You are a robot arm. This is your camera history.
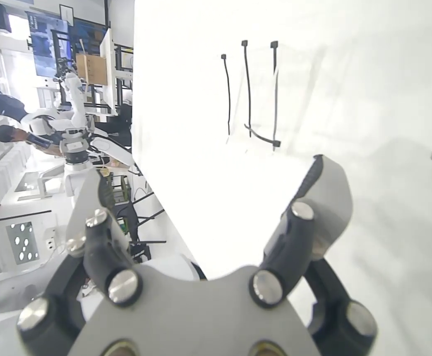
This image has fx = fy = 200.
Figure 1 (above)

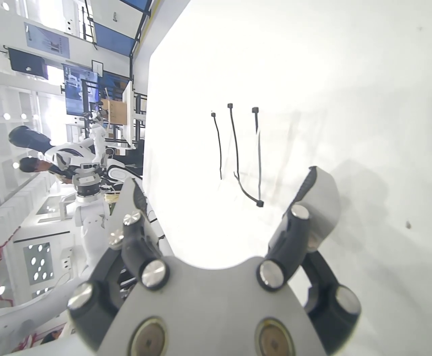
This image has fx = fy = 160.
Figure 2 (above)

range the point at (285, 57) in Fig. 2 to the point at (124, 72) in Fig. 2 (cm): 576.9
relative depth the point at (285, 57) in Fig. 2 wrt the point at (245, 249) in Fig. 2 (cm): -4.4
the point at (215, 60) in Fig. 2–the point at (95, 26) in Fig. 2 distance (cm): 519.6
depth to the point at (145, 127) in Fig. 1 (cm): 57.9
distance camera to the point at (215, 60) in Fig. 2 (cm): 24.1
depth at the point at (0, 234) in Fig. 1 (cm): 427.2
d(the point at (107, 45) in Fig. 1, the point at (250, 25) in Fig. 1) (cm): 173.2
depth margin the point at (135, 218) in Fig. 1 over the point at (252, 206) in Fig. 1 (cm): 224.4
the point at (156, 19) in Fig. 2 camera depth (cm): 254.8
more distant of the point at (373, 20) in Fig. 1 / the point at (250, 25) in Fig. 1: point at (250, 25) in Fig. 1
